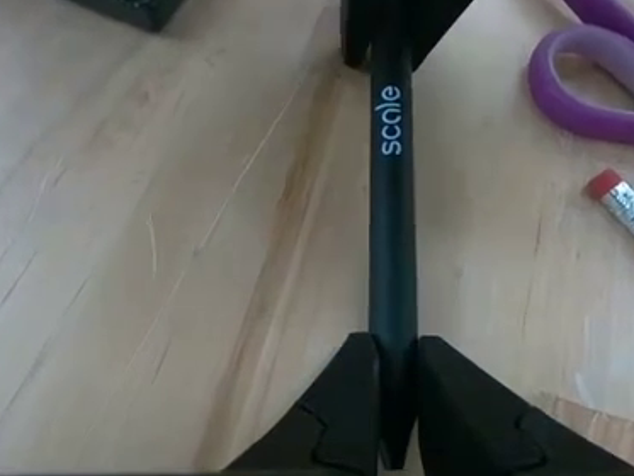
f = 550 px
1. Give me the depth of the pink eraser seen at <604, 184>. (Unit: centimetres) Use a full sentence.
The pink eraser seen at <604, 184> lies at roughly 13.5 cm from the camera.
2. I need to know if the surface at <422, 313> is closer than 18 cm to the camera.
Yep.
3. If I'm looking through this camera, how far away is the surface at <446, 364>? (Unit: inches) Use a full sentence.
The depth of the surface at <446, 364> is 3.5 in.
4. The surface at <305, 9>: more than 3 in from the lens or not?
Yep.
